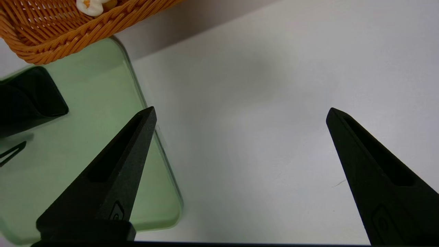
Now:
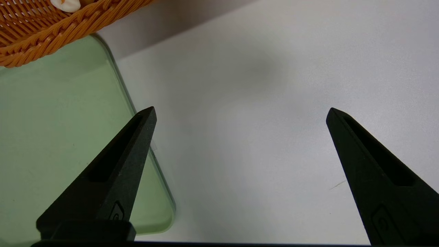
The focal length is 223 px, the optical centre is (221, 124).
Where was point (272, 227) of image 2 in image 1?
[277, 224]
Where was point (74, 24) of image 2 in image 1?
[100, 25]
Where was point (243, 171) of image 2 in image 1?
[250, 168]
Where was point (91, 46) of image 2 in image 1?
[108, 47]
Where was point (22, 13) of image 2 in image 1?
[50, 16]
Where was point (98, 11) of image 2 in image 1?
[123, 14]
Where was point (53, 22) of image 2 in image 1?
[77, 25]
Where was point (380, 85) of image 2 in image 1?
[381, 86]
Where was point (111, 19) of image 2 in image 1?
[133, 20]
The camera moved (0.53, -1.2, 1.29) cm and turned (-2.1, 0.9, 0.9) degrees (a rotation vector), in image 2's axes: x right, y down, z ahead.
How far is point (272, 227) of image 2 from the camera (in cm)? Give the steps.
Same point in image 1: (277, 224)
Lens distortion: small
With the camera's turn undone = (277, 224) rotated by (2.1, -0.9, -0.9) degrees = (274, 213)
Disparity in y = 213 - 227 = -14 px
Pixels from centre = 213 - 124 = 89 px
Depth = (focal length · move down - pixels from centre · move ahead) / disparity = (223 · (-1.2) - 89 · 1.29) / (-14) = (-267.6 - 114.81) / (-14) = -382.41 / (-14) = 27.3 cm
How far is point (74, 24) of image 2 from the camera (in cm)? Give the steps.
Same point in image 1: (100, 25)
Lens distortion: small
With the camera's turn undone = (100, 25) rotated by (2.1, -0.9, -0.9) degrees = (92, 16)
Disparity in x = 92 - 74 = 18 px
Pixels from centre = 92 - 221 = -129 px
Depth = (focal length · move right - pixels from centre · move ahead) / disparity = (223 · 0.53 - (-129) · 1.29) / 18 = (118.19 - (-166.41)) / 18 = 284.6 / 18 = 15.8 cm
